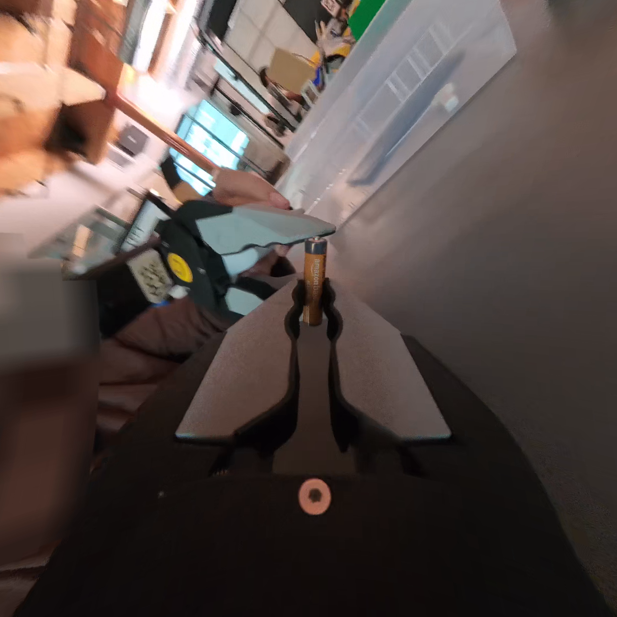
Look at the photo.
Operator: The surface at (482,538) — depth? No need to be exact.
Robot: The depth is 4 cm.
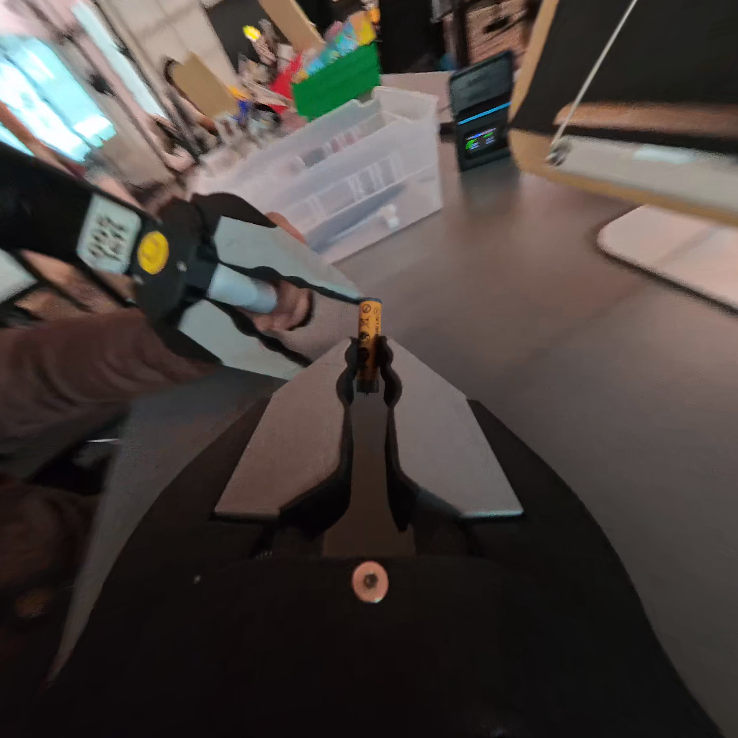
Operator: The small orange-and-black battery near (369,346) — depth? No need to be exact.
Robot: The depth is 14 cm.
